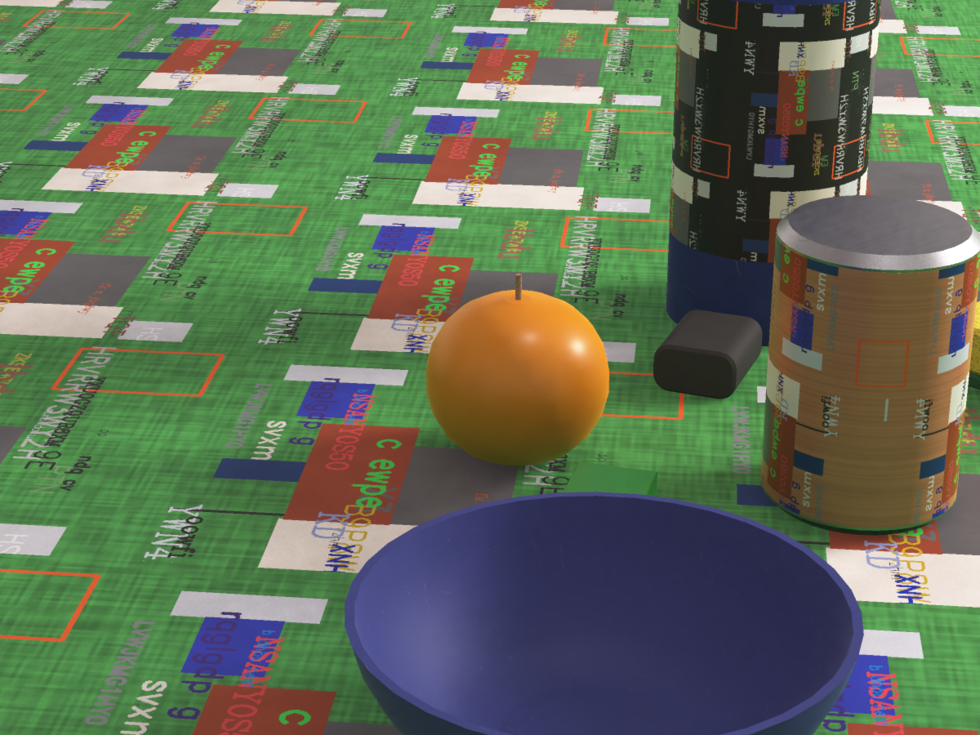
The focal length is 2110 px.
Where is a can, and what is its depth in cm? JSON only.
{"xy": [869, 363], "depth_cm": 74.8}
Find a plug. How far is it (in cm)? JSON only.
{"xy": [707, 354], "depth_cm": 88.4}
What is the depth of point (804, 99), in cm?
90.0
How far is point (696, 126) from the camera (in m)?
0.925
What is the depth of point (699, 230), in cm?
93.9
